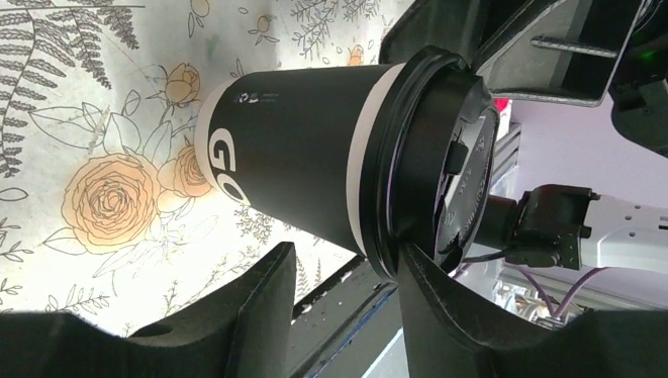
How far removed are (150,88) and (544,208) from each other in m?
0.413

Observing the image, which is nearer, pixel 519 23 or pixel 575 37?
pixel 519 23

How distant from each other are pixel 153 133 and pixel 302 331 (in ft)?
0.598

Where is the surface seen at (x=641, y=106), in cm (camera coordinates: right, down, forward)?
(19.7, -5.3, 26.7)

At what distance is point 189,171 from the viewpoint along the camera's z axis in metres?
0.204

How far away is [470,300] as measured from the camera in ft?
0.296

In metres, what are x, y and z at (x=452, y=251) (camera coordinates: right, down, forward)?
(0.043, 0.022, 0.155)

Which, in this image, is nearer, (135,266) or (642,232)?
(135,266)

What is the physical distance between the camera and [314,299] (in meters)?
0.316

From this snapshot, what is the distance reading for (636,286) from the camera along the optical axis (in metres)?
0.736

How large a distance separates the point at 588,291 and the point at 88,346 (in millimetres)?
910

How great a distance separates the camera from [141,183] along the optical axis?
7.33 inches

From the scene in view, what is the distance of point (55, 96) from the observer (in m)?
0.153

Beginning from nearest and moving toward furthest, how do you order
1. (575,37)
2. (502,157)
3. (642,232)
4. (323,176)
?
(323,176)
(575,37)
(642,232)
(502,157)

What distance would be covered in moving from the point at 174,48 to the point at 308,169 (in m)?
0.088

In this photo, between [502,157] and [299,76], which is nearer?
[299,76]

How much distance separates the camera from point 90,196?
17.0cm

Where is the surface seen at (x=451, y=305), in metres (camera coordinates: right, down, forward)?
(0.024, 0.024, 0.086)

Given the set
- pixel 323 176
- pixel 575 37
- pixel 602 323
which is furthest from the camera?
pixel 575 37

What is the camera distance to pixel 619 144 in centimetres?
68.8

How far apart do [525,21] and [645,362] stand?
0.535 ft

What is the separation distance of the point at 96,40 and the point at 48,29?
16 millimetres

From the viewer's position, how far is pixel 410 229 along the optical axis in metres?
0.136
